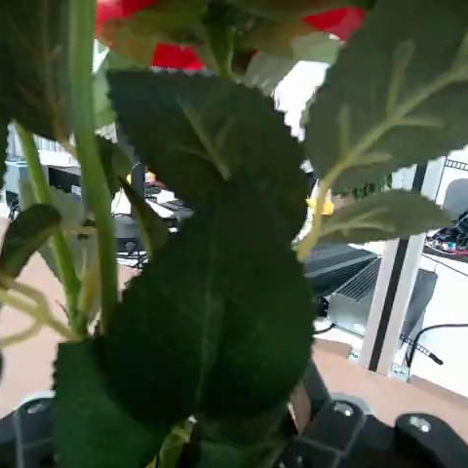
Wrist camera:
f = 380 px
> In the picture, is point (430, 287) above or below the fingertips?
Point (430, 287) appears above the fingertips in the picture.
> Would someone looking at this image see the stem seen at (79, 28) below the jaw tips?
No.
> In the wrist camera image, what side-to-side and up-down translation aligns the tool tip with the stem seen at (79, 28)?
The end effector points straight at the stem seen at (79, 28) after shifting 19 millimeters left and 102 millimeters up.
